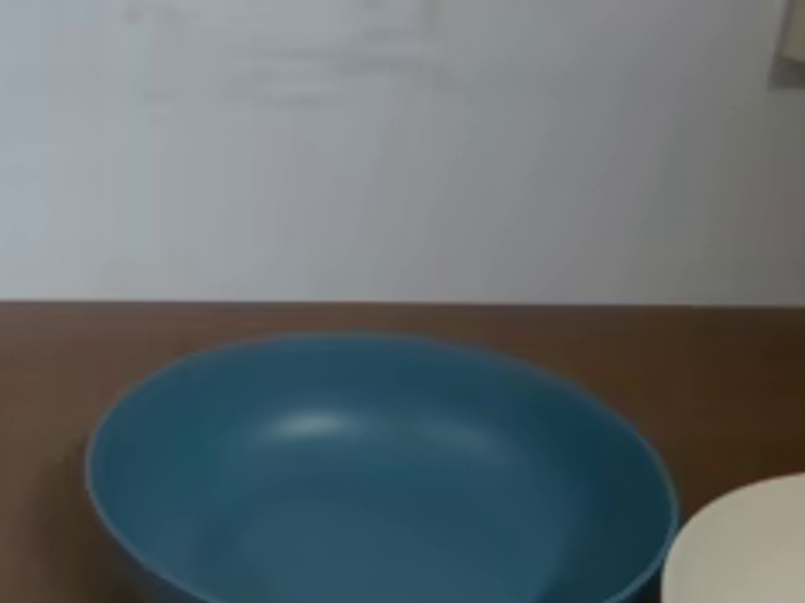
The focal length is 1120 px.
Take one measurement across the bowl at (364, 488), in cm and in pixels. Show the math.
True span ~ 19.3 cm
Opposite edges: (90, 500), (673, 500)
Apparent span = 673 - 90 = 583 px
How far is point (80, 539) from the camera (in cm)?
42.5
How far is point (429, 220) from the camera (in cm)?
61.3
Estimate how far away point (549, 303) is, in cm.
64.2
